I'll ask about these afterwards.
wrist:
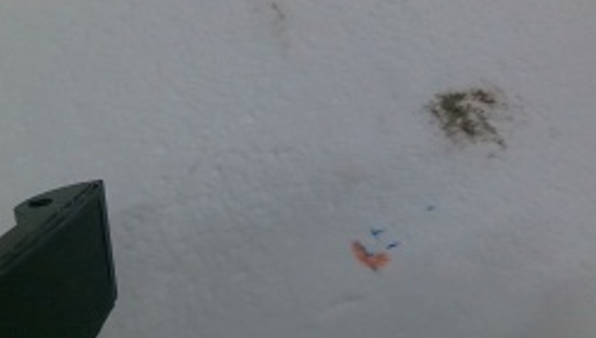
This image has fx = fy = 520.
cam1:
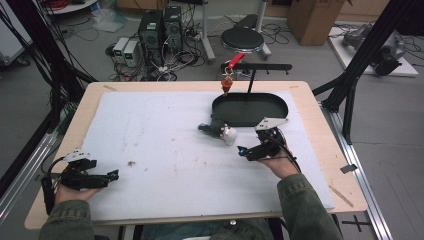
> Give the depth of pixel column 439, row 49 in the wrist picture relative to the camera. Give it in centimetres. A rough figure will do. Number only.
16
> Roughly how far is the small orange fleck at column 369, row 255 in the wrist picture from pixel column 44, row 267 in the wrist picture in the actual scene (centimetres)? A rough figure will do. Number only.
7
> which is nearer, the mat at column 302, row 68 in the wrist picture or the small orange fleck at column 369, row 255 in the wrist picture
small orange fleck
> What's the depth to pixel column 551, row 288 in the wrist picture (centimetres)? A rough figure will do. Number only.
13
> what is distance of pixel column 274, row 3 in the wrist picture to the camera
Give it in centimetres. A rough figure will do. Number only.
16
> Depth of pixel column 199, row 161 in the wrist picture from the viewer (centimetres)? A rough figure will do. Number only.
13
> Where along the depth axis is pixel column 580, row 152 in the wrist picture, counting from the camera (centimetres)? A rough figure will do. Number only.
15
